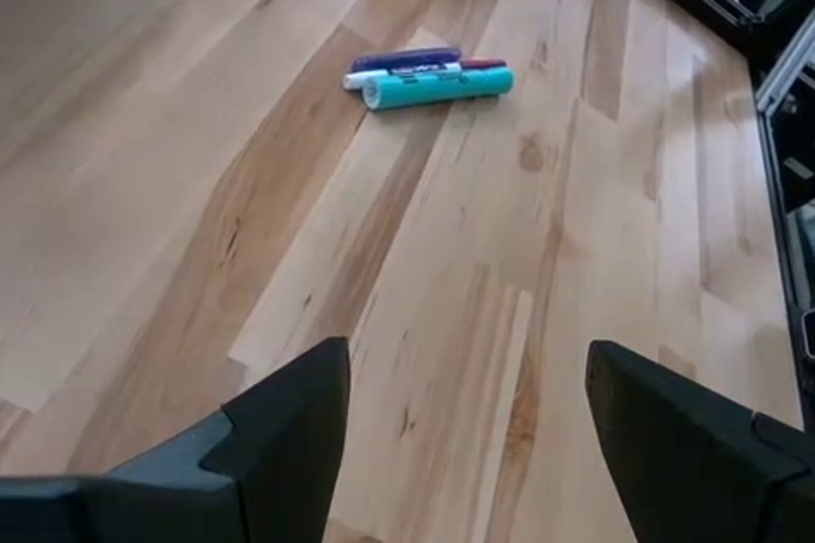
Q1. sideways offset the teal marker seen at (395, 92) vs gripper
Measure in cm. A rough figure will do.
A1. left by 3

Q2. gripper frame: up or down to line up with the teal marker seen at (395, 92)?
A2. up

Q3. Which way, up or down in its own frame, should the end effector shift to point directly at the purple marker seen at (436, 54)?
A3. up

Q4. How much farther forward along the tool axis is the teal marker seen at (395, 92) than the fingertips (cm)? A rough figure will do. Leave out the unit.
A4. 25

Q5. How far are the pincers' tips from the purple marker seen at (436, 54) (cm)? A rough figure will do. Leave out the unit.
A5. 31

